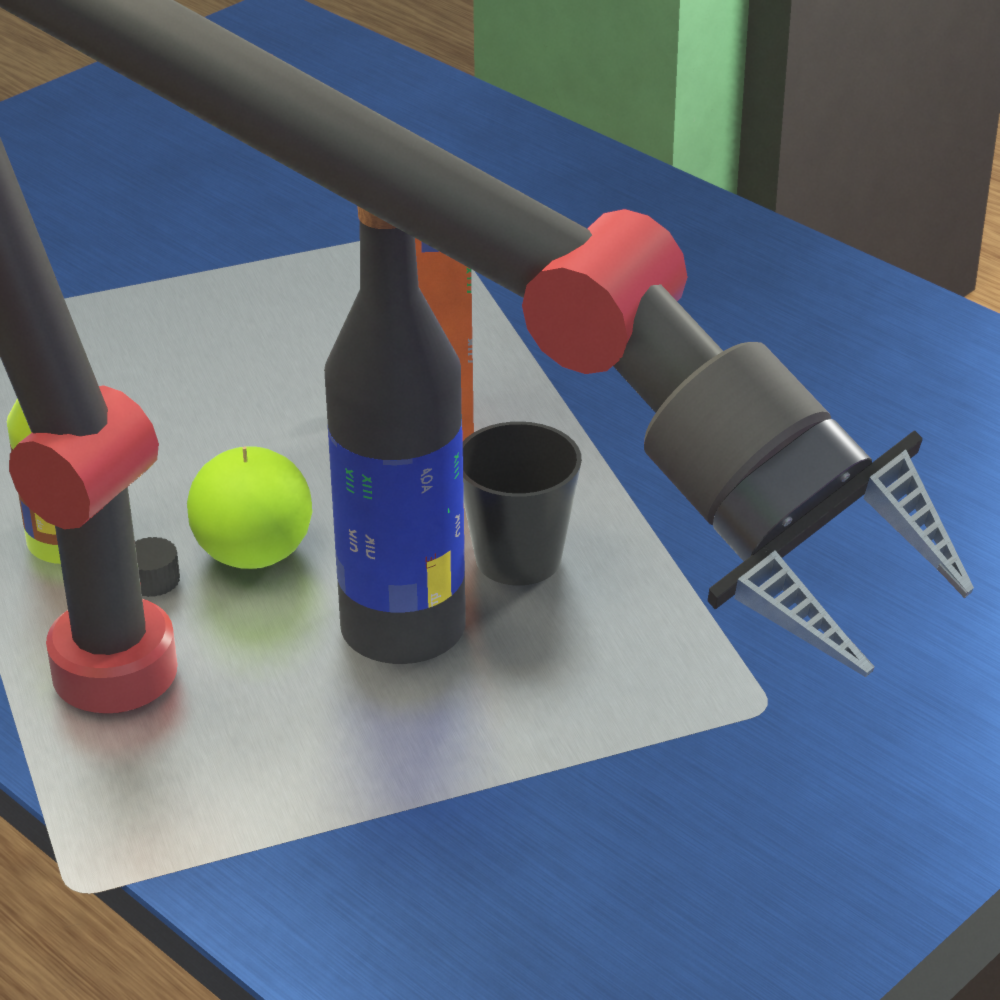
In this picture, how far from the camera is the cap seen at x=157, y=566? Report lengths in feet. Answer: 5 feet
How far off is the bottle seen at x=396, y=461 from whoever took this picture? Report lengths in feet. Answer: 4 feet
From the viewpoint of this shot, is the spot at pixel x=659, y=735 under 9 feet away? Yes or no? Answer: yes
For this image, is the camera closer to the spot at pixel x=408, y=206 or not, when compared with the spot at pixel x=248, y=511? Yes or no? Answer: yes
